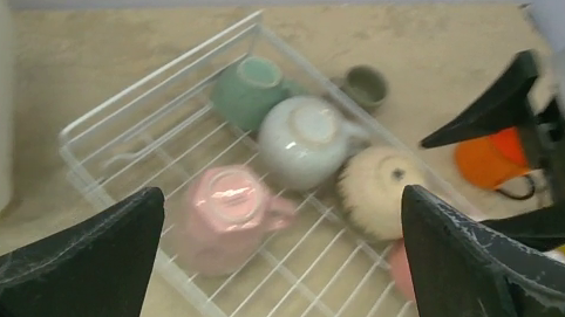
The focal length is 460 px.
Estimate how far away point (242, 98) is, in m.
0.51
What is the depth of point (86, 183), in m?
0.47
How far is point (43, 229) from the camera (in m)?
0.47
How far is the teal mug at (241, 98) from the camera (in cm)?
53.4
